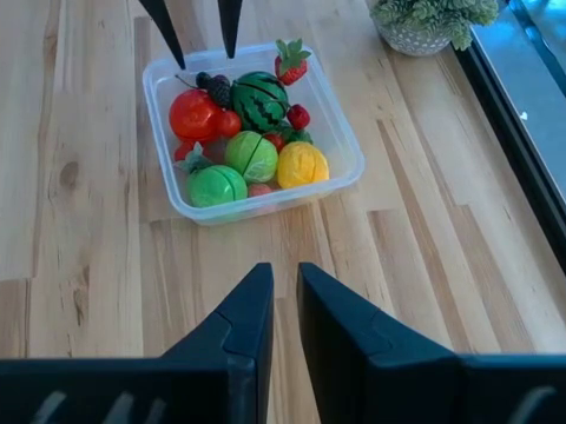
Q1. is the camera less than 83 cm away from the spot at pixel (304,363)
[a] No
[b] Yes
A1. [b]

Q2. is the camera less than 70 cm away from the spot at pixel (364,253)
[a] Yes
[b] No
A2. [a]

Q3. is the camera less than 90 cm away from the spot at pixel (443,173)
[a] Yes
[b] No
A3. [a]

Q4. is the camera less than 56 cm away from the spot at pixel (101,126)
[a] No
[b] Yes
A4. [b]

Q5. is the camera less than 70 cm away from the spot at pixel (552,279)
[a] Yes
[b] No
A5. [a]

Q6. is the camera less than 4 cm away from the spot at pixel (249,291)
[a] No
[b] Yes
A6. [a]

